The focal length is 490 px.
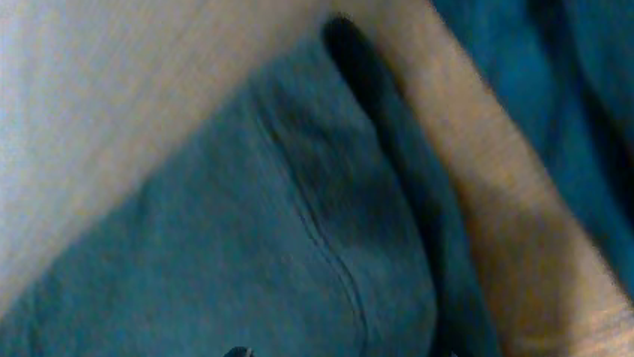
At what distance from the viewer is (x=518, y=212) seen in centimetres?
9.1

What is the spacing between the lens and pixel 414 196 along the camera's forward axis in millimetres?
99

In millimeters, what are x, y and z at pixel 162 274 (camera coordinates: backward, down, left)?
(-152, 30, 47)

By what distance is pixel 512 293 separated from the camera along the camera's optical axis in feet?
0.31

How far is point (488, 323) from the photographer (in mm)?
95

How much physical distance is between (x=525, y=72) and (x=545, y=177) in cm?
2.1

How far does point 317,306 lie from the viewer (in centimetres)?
11.6

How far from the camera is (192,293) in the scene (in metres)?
0.14

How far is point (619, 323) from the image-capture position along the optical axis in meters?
0.08

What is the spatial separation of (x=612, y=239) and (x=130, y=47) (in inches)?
5.51

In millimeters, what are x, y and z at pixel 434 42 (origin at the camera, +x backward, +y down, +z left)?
(-97, -27, -24)

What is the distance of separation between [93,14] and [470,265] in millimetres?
141

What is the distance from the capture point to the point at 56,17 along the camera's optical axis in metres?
0.17

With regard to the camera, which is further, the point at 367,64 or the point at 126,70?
the point at 126,70

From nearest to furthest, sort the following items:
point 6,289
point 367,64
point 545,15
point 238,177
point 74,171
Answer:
1. point 545,15
2. point 367,64
3. point 238,177
4. point 74,171
5. point 6,289

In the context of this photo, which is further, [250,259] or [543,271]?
[250,259]

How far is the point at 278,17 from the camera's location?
0.391 feet

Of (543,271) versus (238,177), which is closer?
(543,271)

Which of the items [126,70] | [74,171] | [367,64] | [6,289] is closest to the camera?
[367,64]

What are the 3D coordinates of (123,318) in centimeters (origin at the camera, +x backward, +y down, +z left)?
(-16.7, 4.8, 6.5)

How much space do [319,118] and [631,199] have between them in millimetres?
64

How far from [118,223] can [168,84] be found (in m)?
0.05

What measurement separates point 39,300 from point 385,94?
177mm
